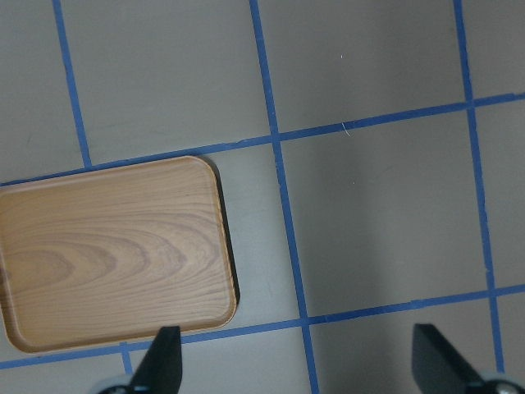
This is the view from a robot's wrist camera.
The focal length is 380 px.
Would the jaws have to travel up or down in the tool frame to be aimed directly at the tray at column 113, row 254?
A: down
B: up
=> A: down
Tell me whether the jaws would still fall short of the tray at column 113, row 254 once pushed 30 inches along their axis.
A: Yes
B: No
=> B: No
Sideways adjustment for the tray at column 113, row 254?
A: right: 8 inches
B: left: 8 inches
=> B: left: 8 inches
